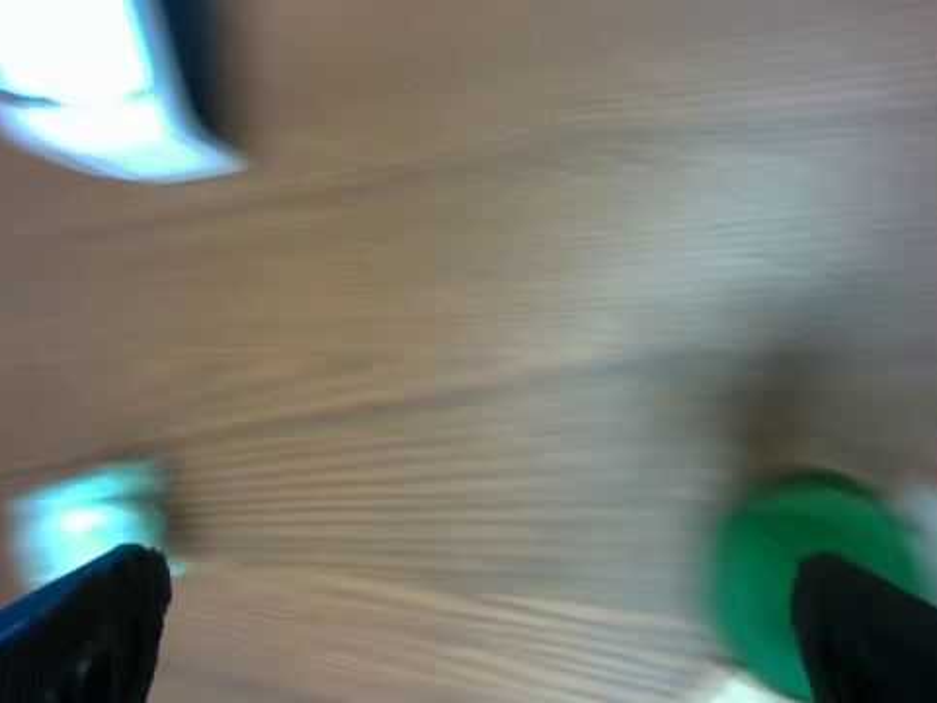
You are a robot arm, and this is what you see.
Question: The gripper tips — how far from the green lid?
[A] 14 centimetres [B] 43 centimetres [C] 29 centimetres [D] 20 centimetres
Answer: [A] 14 centimetres

